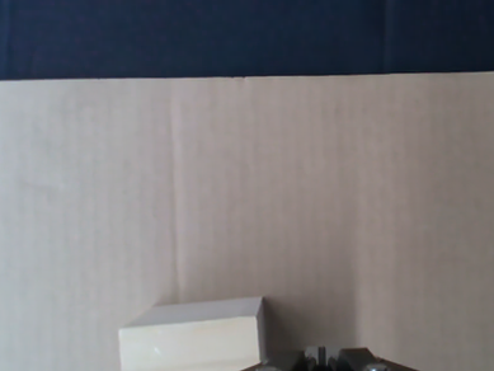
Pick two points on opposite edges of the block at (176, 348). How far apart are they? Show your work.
Physical span ≈ 6.1 cm
Edges: (121, 354), (263, 341)
Span in pixels = √((263 - 121)² + (354 - 341)²) = 143 px
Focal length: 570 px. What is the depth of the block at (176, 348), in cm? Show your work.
Distance = focal length · physical span / span in pixels = 570 · 6.1 / 143 = 24.3 cm
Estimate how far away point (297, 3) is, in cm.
32.6
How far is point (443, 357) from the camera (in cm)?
32.3
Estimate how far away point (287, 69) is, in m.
0.32
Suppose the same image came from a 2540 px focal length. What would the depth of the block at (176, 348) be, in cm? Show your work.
Distance = focal length · physical span / span in pixels = 2540 · 6.1 / 143 = 108.3 cm
